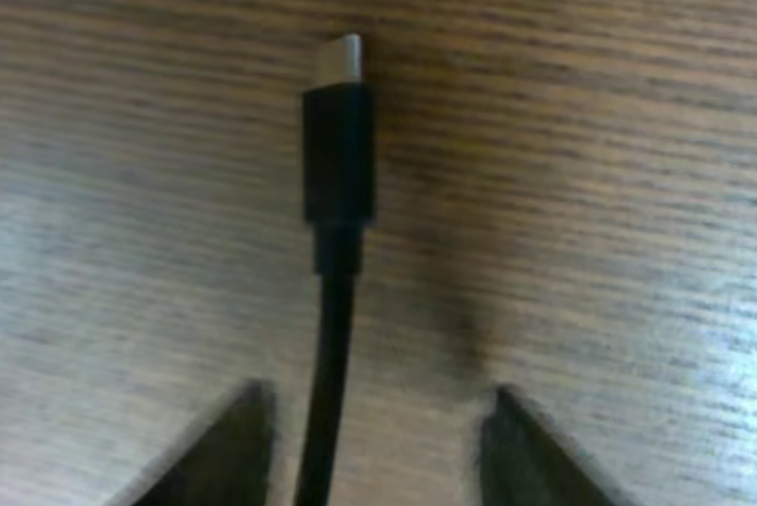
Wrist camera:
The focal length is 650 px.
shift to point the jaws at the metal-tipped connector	1 cm to the left, then 5 cm up
